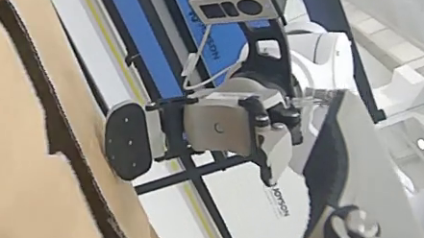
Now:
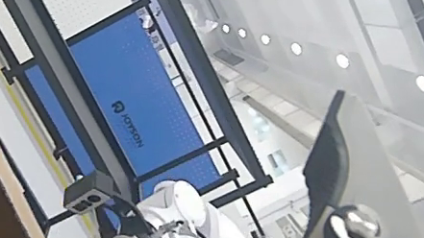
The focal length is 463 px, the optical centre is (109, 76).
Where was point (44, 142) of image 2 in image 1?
[117, 48]
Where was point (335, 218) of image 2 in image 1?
on the gripper
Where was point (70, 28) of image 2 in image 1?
out of view
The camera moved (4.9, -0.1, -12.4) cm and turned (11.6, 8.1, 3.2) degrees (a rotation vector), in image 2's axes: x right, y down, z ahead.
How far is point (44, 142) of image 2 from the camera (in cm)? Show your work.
Same point in image 1: (117, 48)
Lens distortion: small
With the camera's turn undone = (117, 48) rotated by (-11.6, -8.1, -3.2) degrees = (52, 144)
Disparity in x = 52 - 44 = 8 px, too small to triangulate
Depth by eye: about 335.1 cm
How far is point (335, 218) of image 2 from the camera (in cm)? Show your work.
Same point in image 1: it moves with the camera, so can't triangulate
Depth by eye: about 7.8 cm
